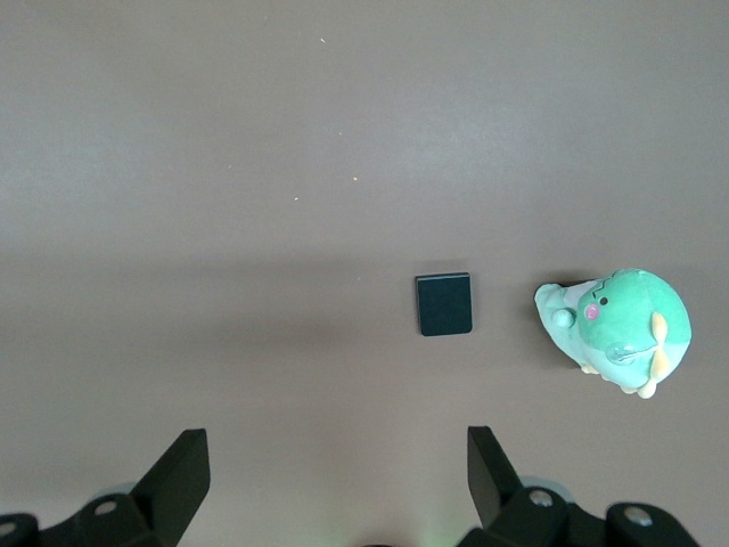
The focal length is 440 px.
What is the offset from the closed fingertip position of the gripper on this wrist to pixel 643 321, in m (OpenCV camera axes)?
(0.279, -0.014, 0.262)

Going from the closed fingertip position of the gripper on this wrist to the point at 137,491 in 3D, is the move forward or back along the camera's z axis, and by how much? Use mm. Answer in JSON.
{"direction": "back", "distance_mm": 49}

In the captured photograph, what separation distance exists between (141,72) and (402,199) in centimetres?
38.1

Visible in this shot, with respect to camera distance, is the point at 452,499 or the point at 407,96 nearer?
the point at 407,96

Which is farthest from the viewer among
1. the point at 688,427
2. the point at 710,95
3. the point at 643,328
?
the point at 688,427

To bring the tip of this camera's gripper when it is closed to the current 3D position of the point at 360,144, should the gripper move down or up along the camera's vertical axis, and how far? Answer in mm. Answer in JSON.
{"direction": "up", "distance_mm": 231}

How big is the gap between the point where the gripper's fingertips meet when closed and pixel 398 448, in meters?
0.534

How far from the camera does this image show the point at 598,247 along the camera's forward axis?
1.929 feet

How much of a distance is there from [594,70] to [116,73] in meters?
0.614

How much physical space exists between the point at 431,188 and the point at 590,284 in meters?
0.229

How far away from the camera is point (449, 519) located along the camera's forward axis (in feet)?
2.215

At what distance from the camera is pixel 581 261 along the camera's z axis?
592 millimetres

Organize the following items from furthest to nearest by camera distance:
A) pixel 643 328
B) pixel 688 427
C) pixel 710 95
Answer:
pixel 688 427, pixel 710 95, pixel 643 328

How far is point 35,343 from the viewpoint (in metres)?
0.649

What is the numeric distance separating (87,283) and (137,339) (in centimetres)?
10.6

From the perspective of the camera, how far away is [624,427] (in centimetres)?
63.4

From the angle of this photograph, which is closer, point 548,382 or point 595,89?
point 595,89

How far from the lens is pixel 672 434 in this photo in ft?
2.073

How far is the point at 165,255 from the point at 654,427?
2.432 ft

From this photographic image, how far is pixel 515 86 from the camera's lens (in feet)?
1.820

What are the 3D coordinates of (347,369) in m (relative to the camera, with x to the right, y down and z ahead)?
(-0.028, 0.136, 0.636)

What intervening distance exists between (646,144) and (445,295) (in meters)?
0.321

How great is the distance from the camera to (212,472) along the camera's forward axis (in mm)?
677

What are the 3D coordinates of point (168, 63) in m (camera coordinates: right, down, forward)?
(-0.259, -0.276, 0.569)

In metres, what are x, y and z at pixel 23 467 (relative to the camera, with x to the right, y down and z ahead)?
(-0.543, 0.304, 0.691)

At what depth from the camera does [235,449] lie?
0.669 meters

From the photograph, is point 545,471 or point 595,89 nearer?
point 595,89
